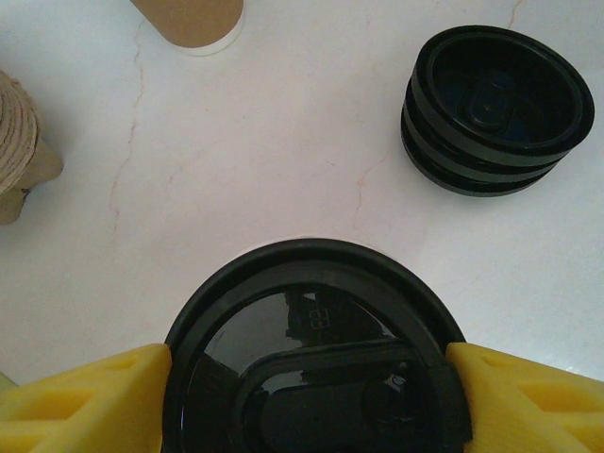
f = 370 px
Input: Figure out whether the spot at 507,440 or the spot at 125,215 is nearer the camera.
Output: the spot at 507,440
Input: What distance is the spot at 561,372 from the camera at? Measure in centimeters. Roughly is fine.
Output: 7 centimetres
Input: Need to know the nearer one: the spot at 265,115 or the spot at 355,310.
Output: the spot at 355,310
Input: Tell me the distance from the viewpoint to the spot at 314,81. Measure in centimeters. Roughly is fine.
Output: 25 centimetres
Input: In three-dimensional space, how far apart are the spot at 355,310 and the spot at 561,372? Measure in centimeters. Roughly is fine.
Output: 4 centimetres
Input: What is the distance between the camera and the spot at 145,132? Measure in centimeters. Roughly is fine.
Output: 26 centimetres
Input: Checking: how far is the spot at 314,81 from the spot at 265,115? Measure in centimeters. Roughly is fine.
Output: 4 centimetres
